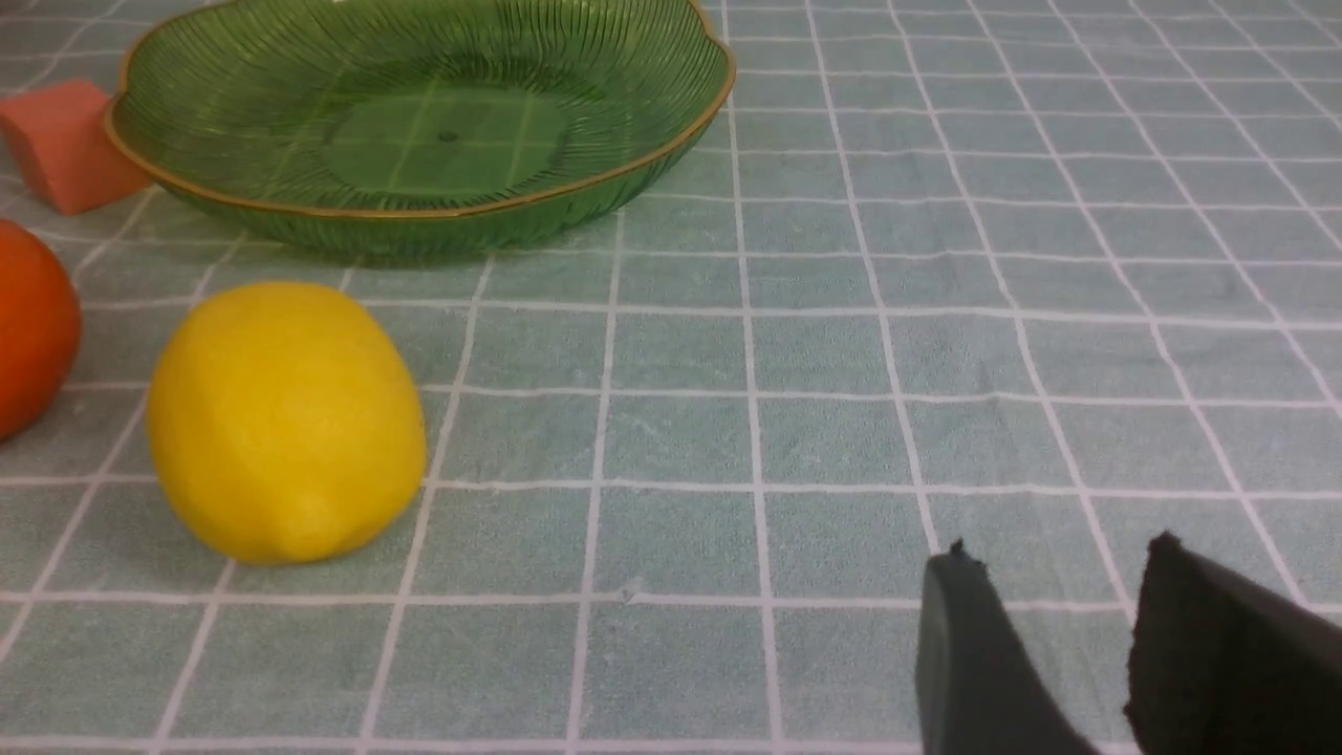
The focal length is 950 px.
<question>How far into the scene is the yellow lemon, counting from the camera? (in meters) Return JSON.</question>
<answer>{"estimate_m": 0.23}</answer>
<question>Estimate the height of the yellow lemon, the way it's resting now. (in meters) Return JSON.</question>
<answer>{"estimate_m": 0.06}</answer>
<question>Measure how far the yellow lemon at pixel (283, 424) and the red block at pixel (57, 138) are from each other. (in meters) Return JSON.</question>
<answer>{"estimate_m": 0.22}</answer>
